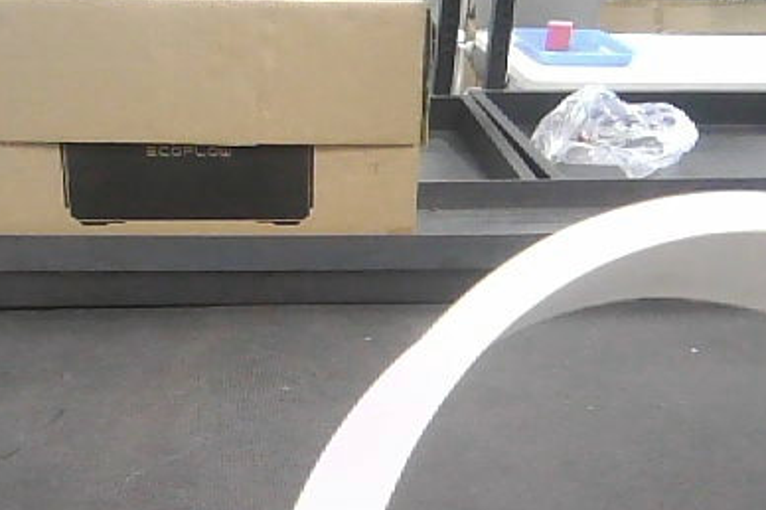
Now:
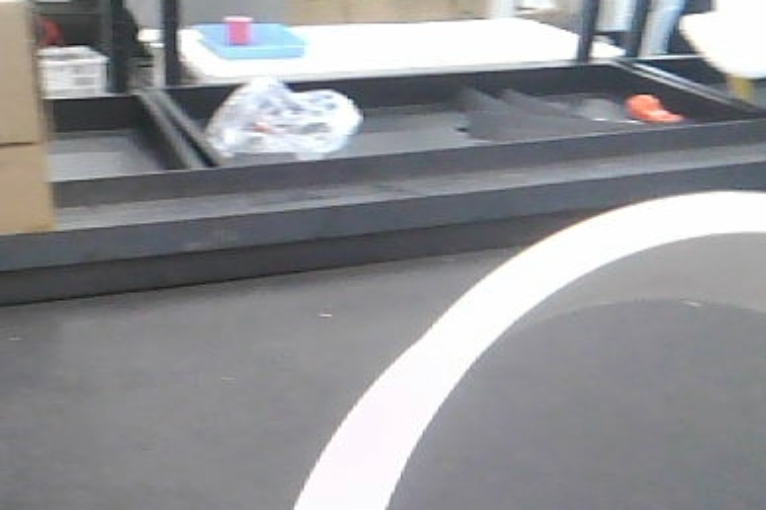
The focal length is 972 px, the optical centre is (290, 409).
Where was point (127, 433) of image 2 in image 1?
[489, 450]
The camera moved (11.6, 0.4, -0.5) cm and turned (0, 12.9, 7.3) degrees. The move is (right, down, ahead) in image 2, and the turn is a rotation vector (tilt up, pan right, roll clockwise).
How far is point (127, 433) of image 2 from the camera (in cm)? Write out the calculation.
Same point in image 1: (489, 450)
Lens distortion: small
Without the rotation = (489, 450) rotated by (0, -12.9, -7.3) degrees = (272, 438)
Shift in x = 272 - 127 = 145 px
Pixels from centre = 272 - 290 = -18 px
Depth = (focal length * move right - pixels from centre * move ahead) / shift = (972 * 11.6 - (-18) * (-0.5)) / 145 = (11275.2 - 9) / 145 = 11266.2 / 145 = 77.7 cm
